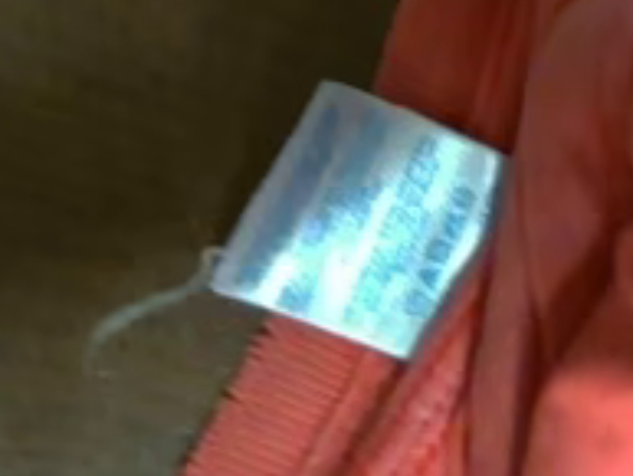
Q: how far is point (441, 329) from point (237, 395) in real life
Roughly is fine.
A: Around 3 cm.
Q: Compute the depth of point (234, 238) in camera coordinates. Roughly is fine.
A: Around 15 cm.
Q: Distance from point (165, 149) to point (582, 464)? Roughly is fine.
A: Around 7 cm.
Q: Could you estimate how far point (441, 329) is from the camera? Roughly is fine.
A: Around 15 cm.
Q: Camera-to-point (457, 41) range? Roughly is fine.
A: Around 15 cm.
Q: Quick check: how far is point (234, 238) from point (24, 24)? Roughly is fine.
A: Around 4 cm.
